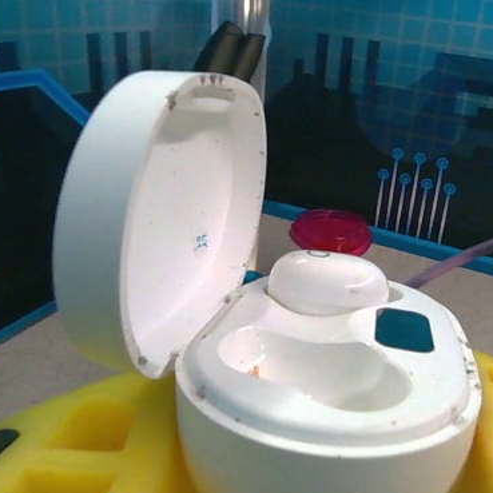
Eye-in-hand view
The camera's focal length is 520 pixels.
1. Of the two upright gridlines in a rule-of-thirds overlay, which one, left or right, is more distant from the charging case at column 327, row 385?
left
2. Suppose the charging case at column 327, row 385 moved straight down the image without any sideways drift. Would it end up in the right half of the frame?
yes
